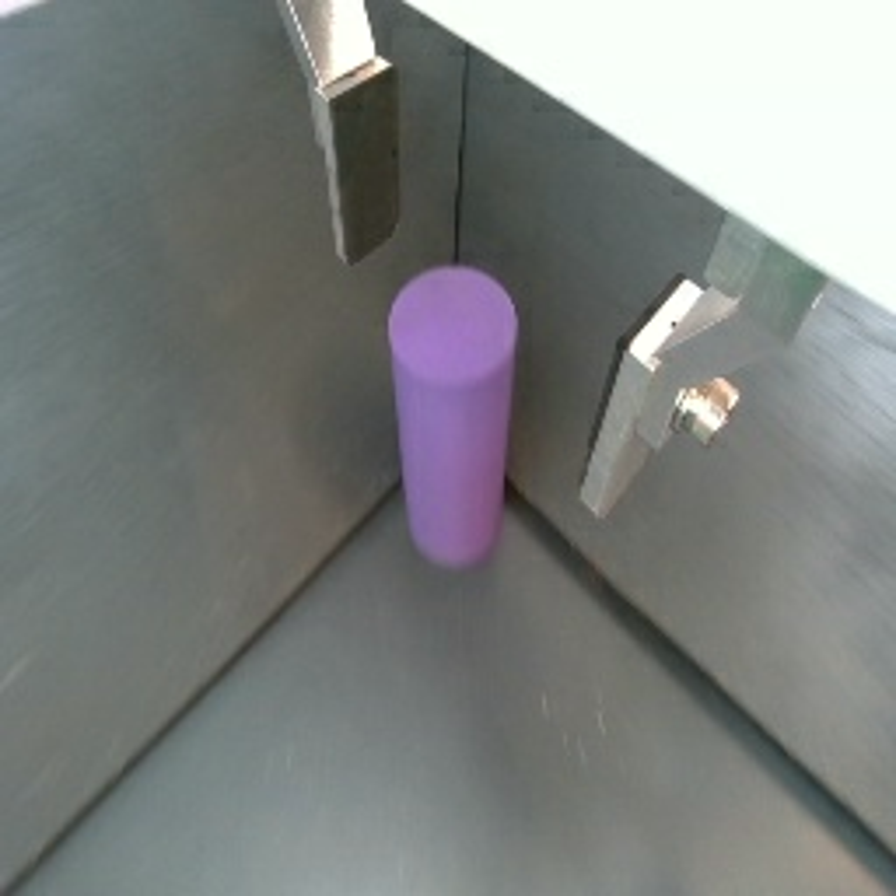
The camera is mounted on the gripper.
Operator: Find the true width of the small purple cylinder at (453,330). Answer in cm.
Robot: ~4.4 cm.
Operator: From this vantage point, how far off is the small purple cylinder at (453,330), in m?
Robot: ~0.210 m.
